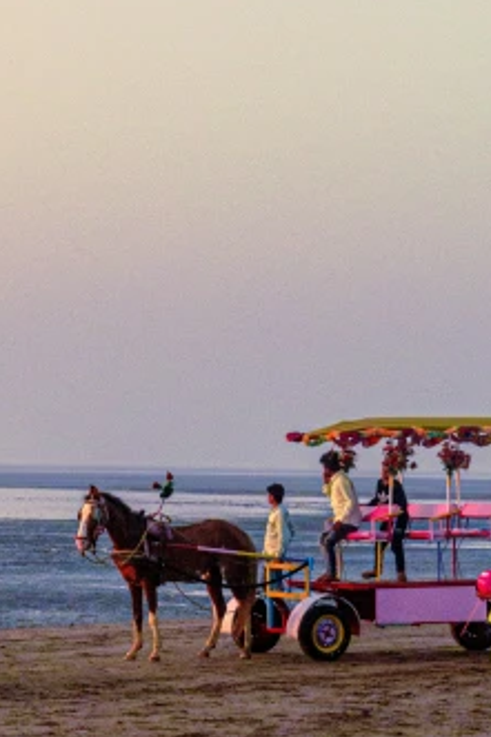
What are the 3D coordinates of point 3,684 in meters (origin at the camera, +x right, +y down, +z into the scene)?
(-2.72, 3.55, 23.18)

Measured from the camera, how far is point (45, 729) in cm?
1917

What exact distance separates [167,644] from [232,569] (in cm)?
383

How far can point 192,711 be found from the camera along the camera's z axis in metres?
20.6

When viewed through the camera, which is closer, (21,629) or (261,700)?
(261,700)

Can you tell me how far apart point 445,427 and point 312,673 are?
3.82m

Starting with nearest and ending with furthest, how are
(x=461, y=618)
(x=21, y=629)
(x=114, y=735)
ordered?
(x=114, y=735)
(x=461, y=618)
(x=21, y=629)

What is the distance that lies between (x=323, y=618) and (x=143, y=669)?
7.61 feet

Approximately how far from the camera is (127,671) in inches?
971

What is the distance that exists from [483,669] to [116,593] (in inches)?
772

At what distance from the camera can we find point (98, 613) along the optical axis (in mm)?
37736

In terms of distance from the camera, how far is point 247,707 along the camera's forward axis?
20971 millimetres

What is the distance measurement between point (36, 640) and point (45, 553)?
3284cm

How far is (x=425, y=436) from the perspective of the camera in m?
26.3

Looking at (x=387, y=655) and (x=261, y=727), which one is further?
(x=387, y=655)

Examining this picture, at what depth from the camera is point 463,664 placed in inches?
1005

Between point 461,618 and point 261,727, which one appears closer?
point 261,727

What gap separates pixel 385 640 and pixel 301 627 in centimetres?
452

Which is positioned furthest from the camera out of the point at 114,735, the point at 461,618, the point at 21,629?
the point at 21,629

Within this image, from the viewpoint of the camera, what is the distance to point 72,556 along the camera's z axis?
59.8m

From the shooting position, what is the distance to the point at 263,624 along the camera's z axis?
2646 centimetres

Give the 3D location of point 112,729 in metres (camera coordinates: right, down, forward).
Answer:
(-1.23, 3.36, 19.18)

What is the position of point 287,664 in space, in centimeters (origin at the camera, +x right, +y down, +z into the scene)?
(53, 368, 2547)
